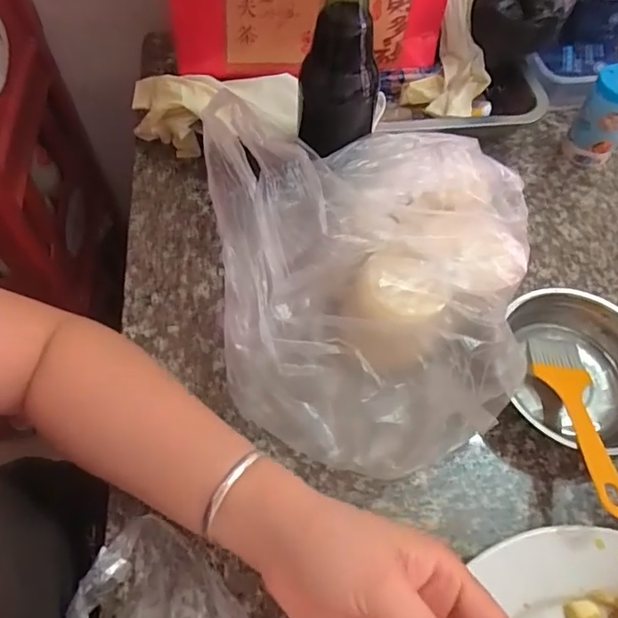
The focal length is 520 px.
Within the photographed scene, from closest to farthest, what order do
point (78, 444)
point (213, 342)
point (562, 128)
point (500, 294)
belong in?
point (78, 444) → point (500, 294) → point (213, 342) → point (562, 128)

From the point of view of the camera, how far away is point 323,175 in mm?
358

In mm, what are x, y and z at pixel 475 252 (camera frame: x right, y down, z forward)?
(119, -41, 365)

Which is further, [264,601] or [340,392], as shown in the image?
[340,392]

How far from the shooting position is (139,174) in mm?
496

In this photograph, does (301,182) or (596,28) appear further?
(596,28)

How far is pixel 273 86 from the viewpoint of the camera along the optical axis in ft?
1.552

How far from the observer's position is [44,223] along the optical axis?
23.00 inches

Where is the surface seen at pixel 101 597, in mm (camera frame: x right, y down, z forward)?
(-121, 166, 317)

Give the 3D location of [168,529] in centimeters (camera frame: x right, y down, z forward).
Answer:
(-8.9, 13.9, 34.2)

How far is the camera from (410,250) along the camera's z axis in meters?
0.352

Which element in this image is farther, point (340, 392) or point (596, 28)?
point (596, 28)

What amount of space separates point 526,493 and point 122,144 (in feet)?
2.334

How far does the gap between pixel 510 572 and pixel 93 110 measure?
29.35 inches

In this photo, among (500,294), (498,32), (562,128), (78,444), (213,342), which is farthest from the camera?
(562,128)

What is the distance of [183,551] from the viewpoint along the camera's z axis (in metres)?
0.339

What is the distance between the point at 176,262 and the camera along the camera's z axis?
0.447 meters

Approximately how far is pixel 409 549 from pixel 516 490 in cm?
14.0

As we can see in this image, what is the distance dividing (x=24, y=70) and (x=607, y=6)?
2.127ft

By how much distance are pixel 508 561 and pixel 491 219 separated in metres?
0.215

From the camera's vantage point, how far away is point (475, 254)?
36.5 centimetres

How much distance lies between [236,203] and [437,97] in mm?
265

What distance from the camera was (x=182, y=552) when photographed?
0.338 metres
